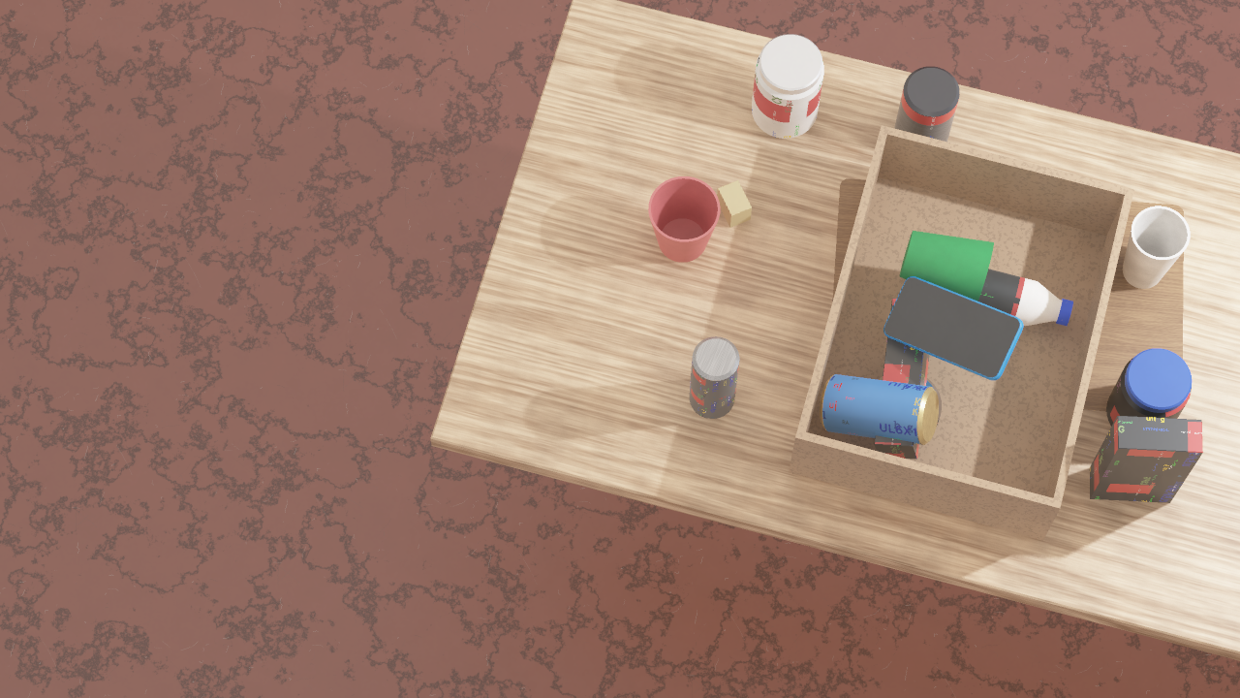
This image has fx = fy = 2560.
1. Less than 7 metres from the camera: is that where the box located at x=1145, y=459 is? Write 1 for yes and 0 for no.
1
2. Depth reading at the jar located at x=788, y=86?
Depth: 2.99 metres.
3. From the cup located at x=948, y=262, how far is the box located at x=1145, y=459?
Roughly 0.32 metres.
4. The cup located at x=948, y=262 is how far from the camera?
I'd estimate 2.91 metres.
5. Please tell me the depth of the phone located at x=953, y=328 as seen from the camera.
Somewhere near 2.88 metres.
